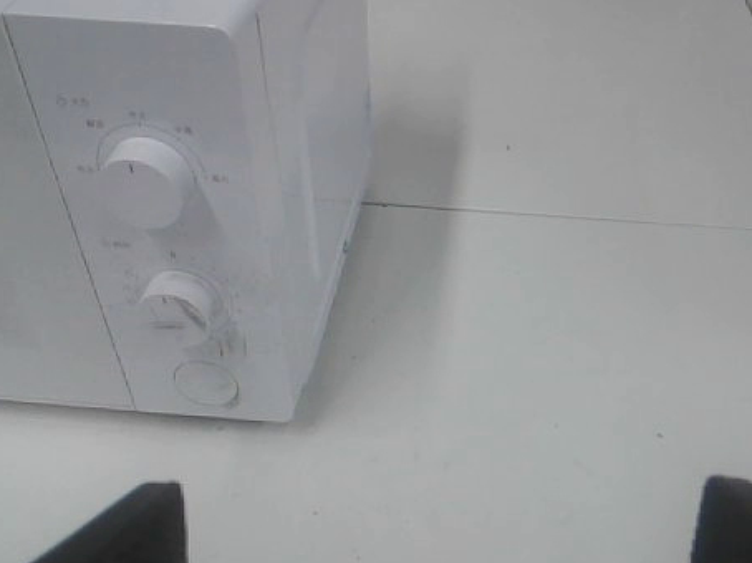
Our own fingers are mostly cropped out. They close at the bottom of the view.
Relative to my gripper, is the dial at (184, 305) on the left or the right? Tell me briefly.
Hmm, left.
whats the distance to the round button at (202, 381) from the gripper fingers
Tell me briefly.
36.6 centimetres away.
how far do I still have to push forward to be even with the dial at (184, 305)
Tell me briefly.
Estimated 27.7 centimetres.
